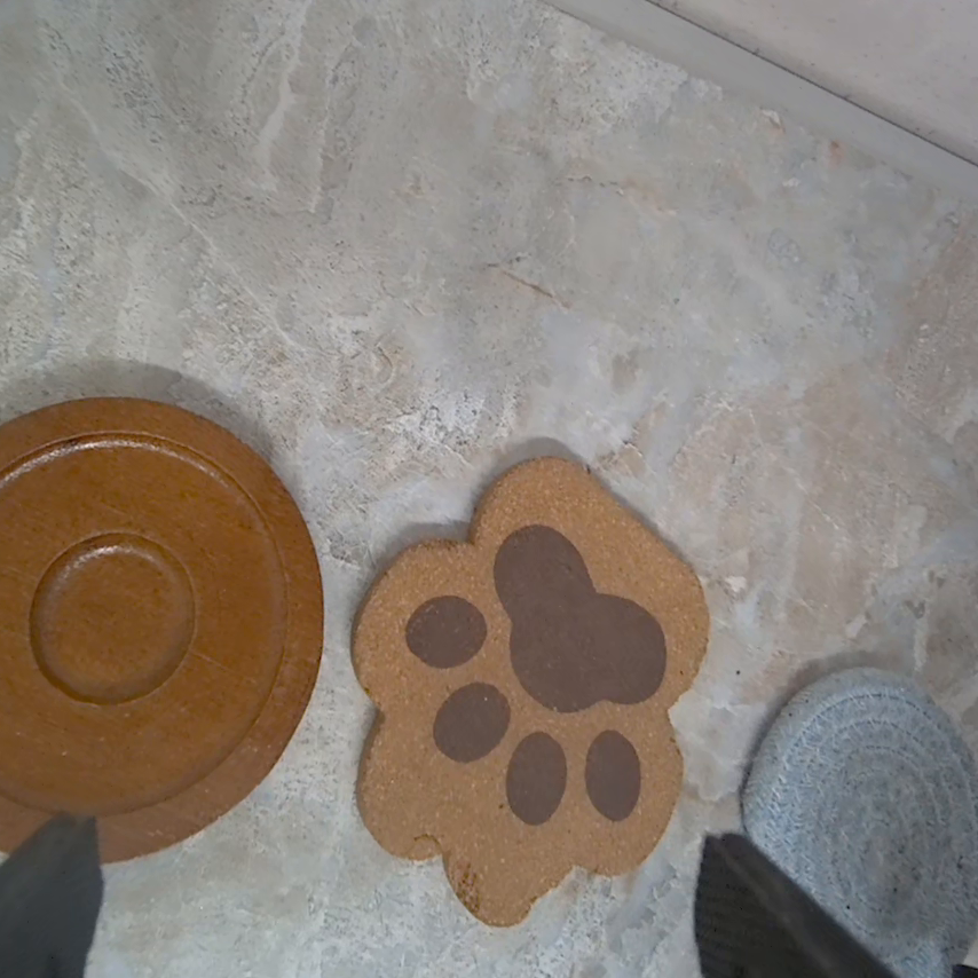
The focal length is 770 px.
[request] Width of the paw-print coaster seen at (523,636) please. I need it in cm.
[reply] 12.2 centimetres
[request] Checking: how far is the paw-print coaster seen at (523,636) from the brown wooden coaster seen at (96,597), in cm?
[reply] 12.4 centimetres
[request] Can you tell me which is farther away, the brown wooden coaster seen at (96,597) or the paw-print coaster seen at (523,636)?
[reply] The paw-print coaster
